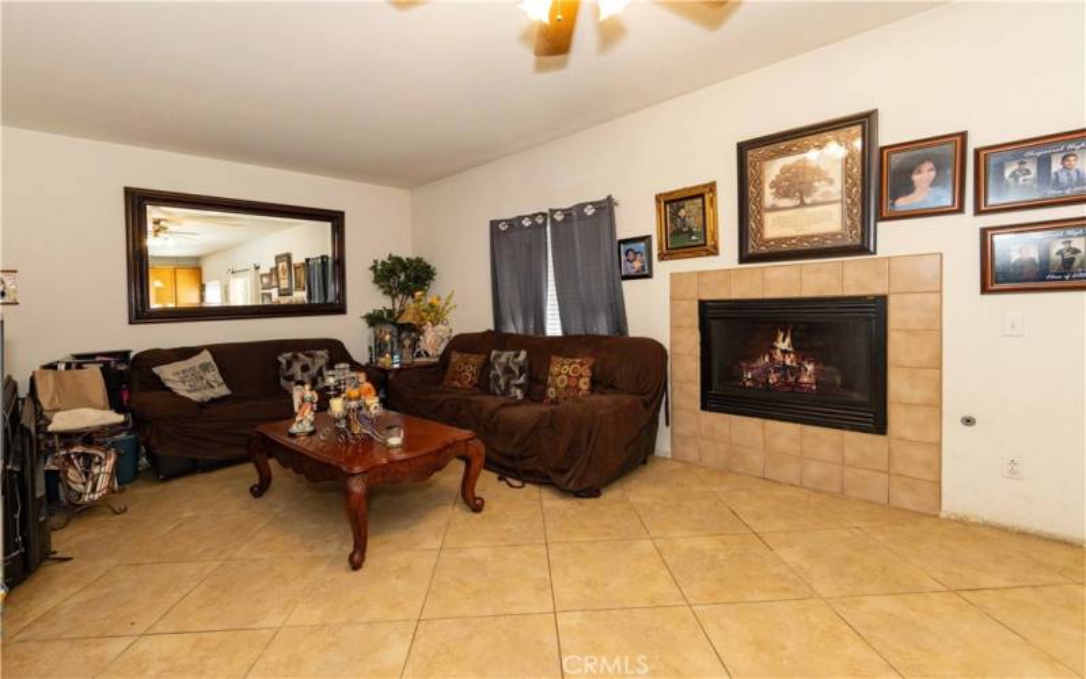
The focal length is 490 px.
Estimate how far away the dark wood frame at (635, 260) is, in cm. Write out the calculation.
Edge pixels: (635, 236), (635, 279)
Real size ≈ 32.2 cm
Size in pixels = 279 - 236 = 43 px
Depth = focal length * real size / size in pixels = 490 * 32.2 / 43 = 366.9 cm
